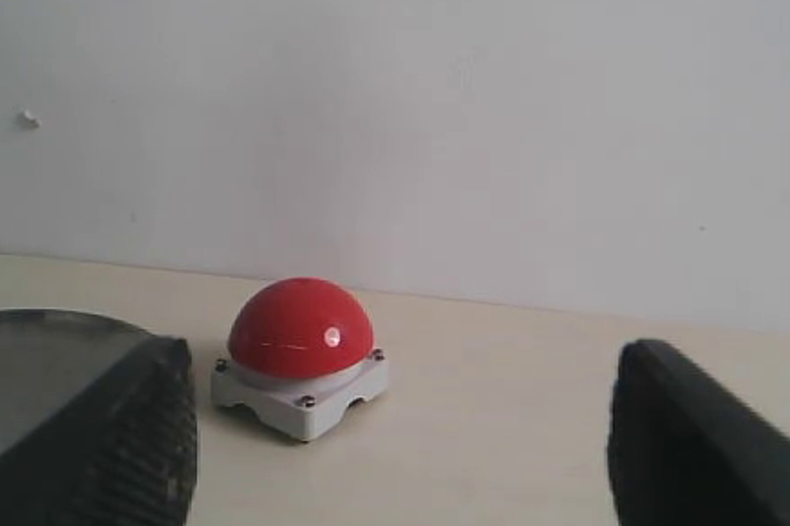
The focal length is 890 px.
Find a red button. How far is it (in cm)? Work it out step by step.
Position in the image: (300, 329)
Opposite edges: (232, 328), (371, 328)
Apparent size = 371 - 232 = 139 px
Real size ≈ 8.5 cm
Distance = focal length * real size / apparent size = 890 * 8.5 / 139 = 54.4 cm
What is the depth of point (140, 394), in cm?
9.8
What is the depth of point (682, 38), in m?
0.624
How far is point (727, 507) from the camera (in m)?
0.084
